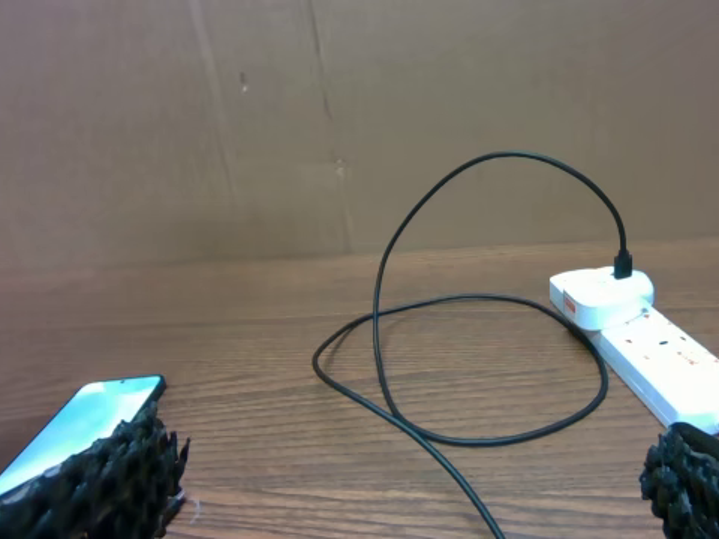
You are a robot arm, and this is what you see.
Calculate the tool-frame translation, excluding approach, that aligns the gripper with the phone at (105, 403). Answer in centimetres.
Shift 26.6 centimetres to the left and 19.7 centimetres down.
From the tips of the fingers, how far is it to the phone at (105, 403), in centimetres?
The phone is 41.0 centimetres away.
